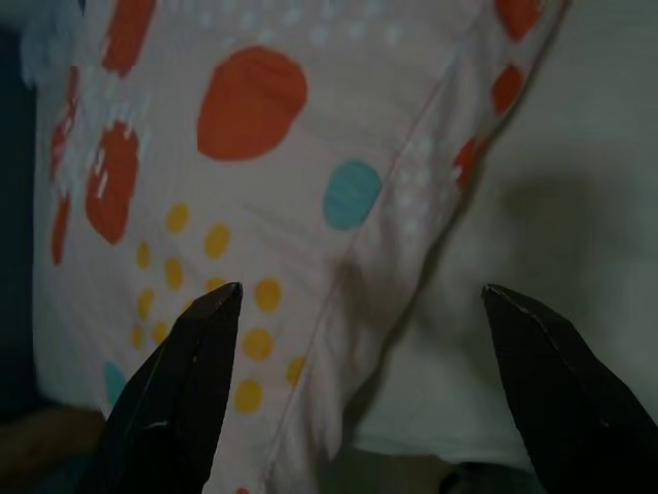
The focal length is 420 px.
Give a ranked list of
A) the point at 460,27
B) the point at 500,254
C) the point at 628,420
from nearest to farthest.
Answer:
the point at 628,420
the point at 460,27
the point at 500,254

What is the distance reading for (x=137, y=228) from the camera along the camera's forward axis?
9.26 inches

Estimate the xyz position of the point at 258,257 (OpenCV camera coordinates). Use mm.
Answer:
(-33, 8, 195)

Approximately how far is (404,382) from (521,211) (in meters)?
0.14

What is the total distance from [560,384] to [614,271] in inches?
7.60

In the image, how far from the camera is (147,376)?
7.5cm

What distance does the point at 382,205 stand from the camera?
189 mm

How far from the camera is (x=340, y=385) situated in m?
0.21

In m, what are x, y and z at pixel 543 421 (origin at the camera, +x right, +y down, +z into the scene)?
(0.043, 0.036, 0.084)

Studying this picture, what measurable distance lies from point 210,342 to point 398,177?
0.13 metres

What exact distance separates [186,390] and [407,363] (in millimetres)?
234

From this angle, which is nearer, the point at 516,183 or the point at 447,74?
the point at 447,74

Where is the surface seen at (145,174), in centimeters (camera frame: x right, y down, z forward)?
(-10.3, -3.7, 23.3)

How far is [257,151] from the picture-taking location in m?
0.20

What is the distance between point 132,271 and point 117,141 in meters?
0.08

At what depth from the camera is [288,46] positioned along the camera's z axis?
0.20 m

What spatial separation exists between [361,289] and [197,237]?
0.280 feet

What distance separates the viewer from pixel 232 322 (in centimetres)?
10.5

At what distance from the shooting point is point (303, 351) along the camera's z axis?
0.19 m

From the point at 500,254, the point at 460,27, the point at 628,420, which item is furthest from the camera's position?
the point at 500,254

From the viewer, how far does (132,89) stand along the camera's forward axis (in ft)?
0.81

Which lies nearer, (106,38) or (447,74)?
(447,74)
